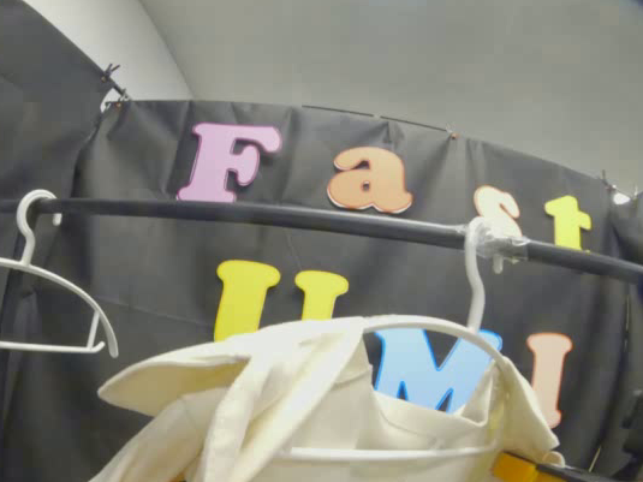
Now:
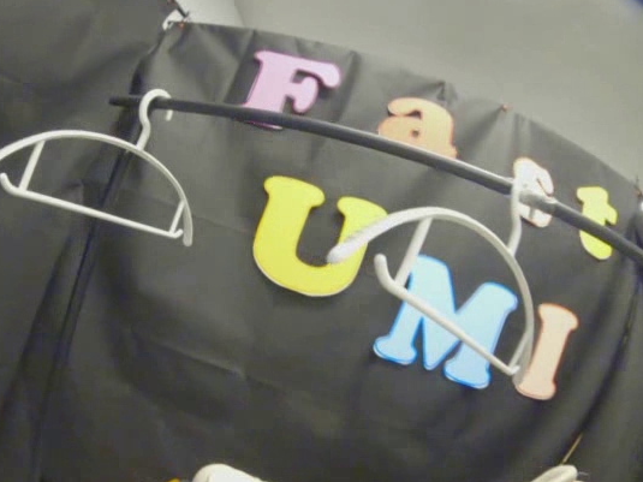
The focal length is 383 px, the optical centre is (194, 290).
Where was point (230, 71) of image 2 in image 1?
[170, 150]
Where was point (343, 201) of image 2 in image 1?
[301, 275]
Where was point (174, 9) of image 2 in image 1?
[110, 87]
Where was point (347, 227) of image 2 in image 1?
[309, 304]
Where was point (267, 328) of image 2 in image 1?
hidden
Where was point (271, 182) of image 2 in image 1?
[223, 267]
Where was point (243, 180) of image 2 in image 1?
[195, 267]
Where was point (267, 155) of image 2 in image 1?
[216, 237]
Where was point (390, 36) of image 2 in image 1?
[334, 85]
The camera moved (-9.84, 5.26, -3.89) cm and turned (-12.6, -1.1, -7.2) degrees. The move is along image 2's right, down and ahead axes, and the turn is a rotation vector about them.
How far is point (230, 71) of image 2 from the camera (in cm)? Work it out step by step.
Same point in image 1: (170, 150)
Lens distortion: too large to triangulate
Depth ≈ 106.4 cm
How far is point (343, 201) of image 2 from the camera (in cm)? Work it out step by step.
Same point in image 1: (301, 275)
Lens distortion: too large to triangulate
Depth ≈ 92.6 cm
